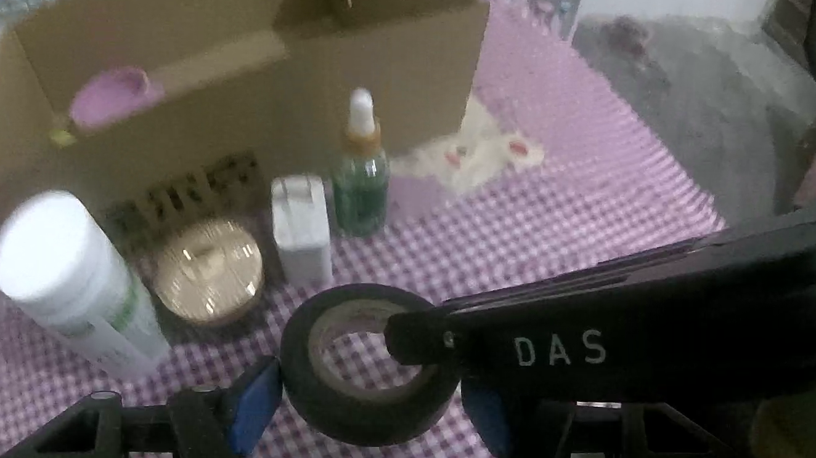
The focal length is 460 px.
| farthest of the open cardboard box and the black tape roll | the black tape roll |
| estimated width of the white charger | 0.030 metres |
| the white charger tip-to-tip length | 0.063 metres |
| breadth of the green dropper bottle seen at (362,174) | 0.027 metres |
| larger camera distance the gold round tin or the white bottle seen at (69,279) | the gold round tin |
